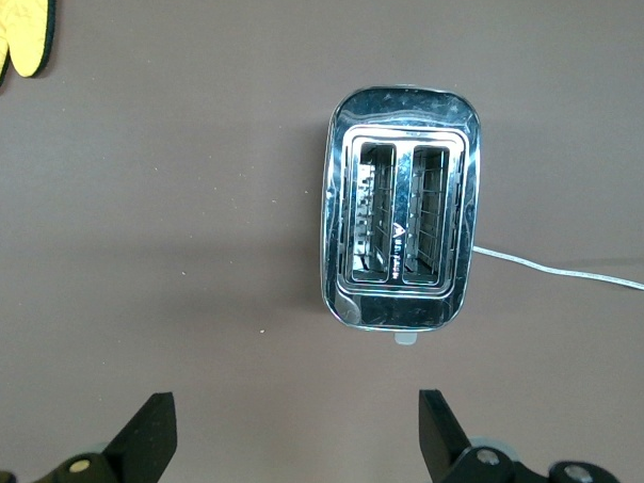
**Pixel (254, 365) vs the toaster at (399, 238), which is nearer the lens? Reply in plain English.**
The toaster at (399, 238) is closer to the camera.

